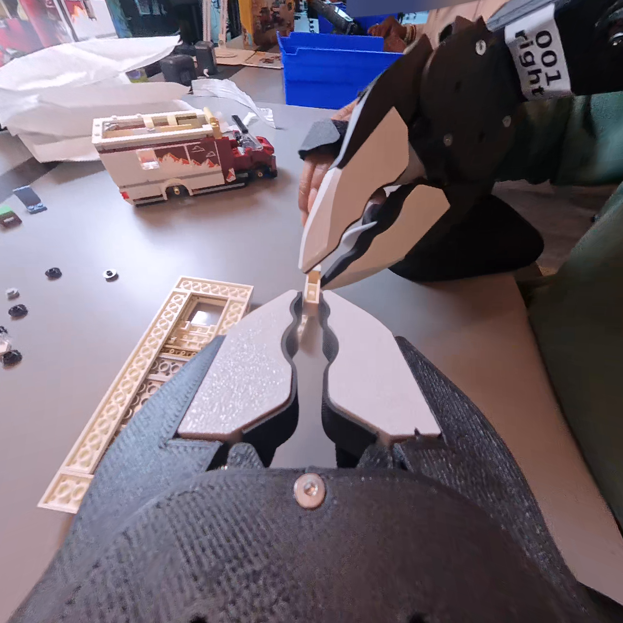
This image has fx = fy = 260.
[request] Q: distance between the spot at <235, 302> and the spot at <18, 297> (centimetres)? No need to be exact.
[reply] Approximately 18 cm
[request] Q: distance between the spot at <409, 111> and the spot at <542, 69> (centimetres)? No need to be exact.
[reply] Approximately 6 cm
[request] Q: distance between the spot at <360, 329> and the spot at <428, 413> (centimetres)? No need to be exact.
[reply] Approximately 4 cm
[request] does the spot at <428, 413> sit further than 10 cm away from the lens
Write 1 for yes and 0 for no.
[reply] 0
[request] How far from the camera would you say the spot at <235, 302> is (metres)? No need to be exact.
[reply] Approximately 0.21 m
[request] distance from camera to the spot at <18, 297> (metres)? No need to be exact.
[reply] Approximately 0.22 m
